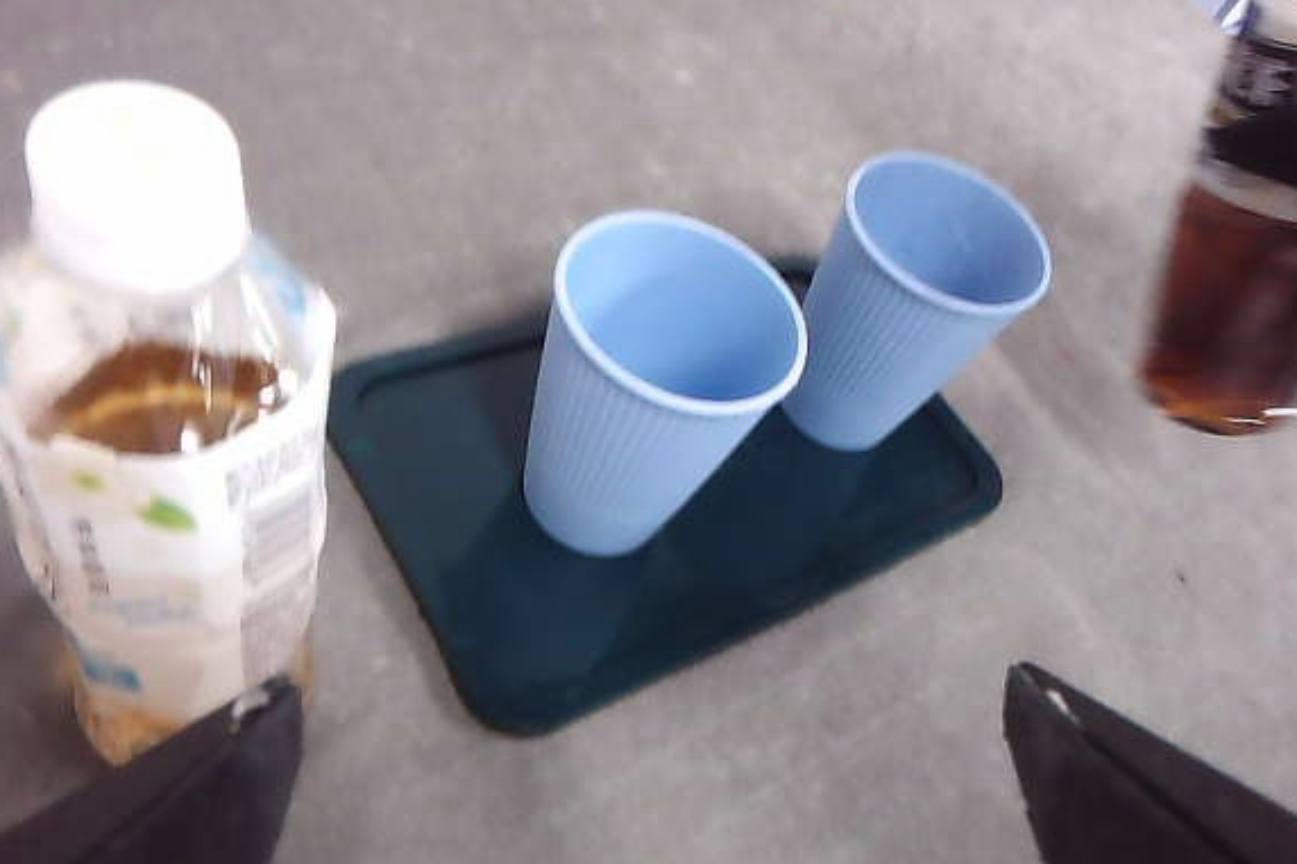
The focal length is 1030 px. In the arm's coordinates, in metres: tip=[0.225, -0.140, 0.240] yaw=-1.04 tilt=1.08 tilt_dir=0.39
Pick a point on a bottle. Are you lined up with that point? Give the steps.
Bottle: pixel (143, 350)
Going straight down, the gripper lands: below the picture
Gap right in the picture ≈ -0.081 m
Gap up in the picture ≈ 0.069 m
Picture right, in the arm's axes = (cos(yaw), sin(yaw)) = (cos(-1.04), sin(-1.04)) = (0.506, -0.862)
Picture up, in the arm's axes = (-sin(yaw), cos(yaw)) = (0.862, 0.506)
Move = gap right × picture right + gap up × picture up = -0.081 × (0.506, -0.862) + 0.069 × (0.862, 0.506) = (0.018, 0.105) m
Target = tip + move = (0.225, -0.140) + (0.018, 0.105) = (0.243, -0.035) m
Distance to move = √(0.018² + 0.105²) = 0.107 m
Lined up (within 0.02 m)? 0.107 ≥ 0.02, so no
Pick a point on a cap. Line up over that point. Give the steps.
Cap: pixel (132, 162)
Going straight down, the gripper lands: below the picture
Gap right in the picture ≈ -0.083 m
Gap up in the picture ≈ 0.079 m
Picture right, in the arm's axes = (cos(yaw), sin(yaw)) = (cos(-1.04), sin(-1.04)) = (0.506, -0.862)
Picture up, in the arm's axes = (-sin(yaw), cos(yaw)) = (0.862, 0.506)
Move = gap right × picture right + gap up × picture up = -0.083 × (0.506, -0.862) + 0.079 × (0.862, 0.506) = (0.026, 0.112) m
Target = tip + move = (0.225, -0.140) + (0.026, 0.112) = (0.251, -0.028) m
Distance to move = √(0.026² + 0.112²) = 0.115 m
Already lined up (within 0.02 m)? 0.115 ≥ 0.02, so no
